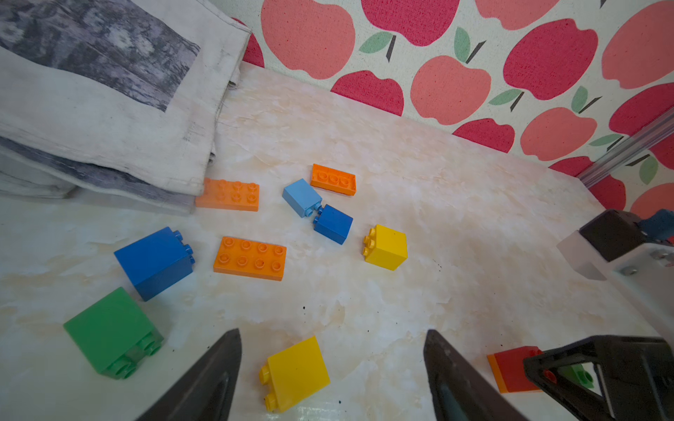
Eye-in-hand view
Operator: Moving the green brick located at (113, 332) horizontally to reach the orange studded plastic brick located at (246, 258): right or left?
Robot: right
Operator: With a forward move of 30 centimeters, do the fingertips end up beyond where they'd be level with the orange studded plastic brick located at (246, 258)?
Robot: yep
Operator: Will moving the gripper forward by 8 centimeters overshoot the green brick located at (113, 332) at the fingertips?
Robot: yep
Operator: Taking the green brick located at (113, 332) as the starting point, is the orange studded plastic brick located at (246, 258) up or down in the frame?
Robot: up
